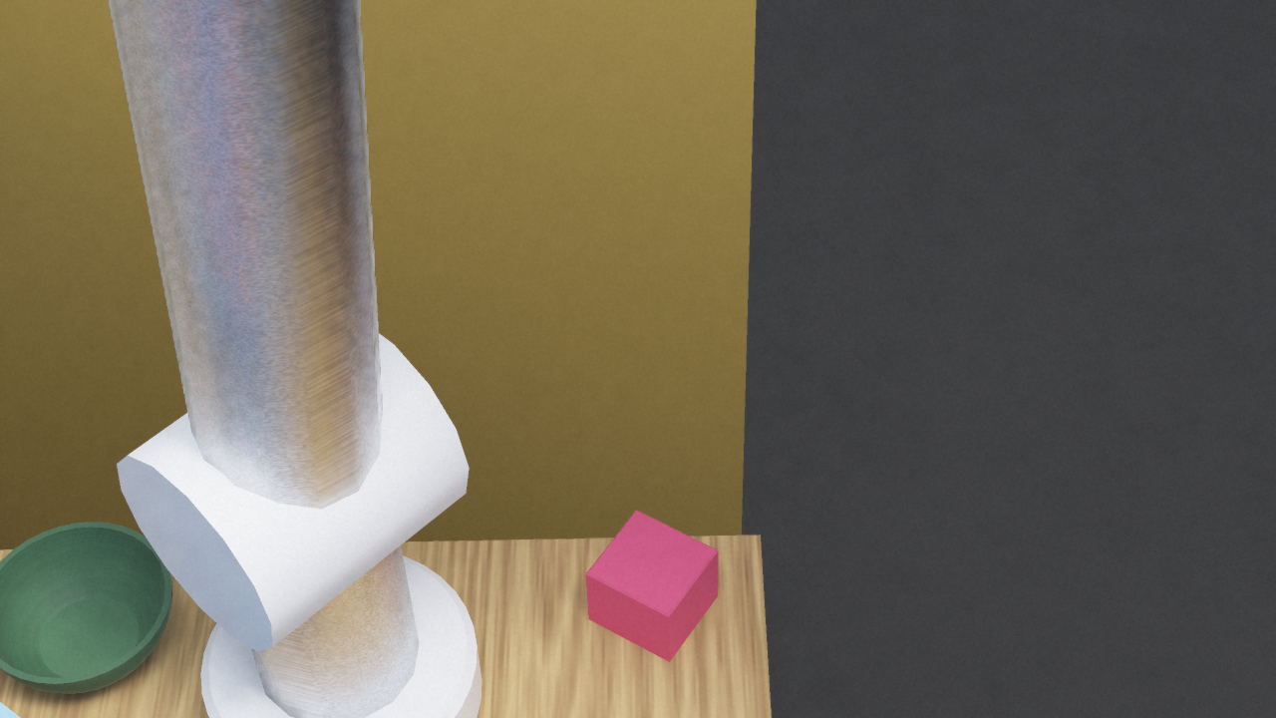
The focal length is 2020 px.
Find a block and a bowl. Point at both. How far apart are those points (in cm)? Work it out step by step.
Block: pixel (652, 584), depth ≈ 88.1 cm
Bowl: pixel (81, 606), depth ≈ 92.0 cm
Gap in the image plane ≈ 26.1 cm
Depth gap = 92.0 − 88.1 = 3.9 cm
Total distance = √(gap in the image plane² + depth gap²) = √(26.1² + 3.9²) = 26.4 cm
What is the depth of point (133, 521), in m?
1.424
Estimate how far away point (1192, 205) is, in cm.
230.0
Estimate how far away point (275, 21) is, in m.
0.534
